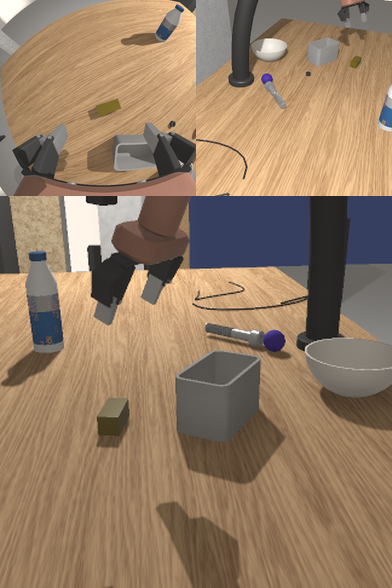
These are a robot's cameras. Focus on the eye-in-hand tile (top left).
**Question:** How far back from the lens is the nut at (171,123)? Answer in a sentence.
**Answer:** Measured from the camera, the nut at (171,123) is 234 millimeters away.

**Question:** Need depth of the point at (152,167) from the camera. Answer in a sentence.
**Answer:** In camera coordinates, the point at (152,167) has a depth of 166 millimeters.

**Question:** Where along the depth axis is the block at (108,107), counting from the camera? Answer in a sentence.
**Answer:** The block at (108,107) lies at roughly 244 millimeters from the camera.

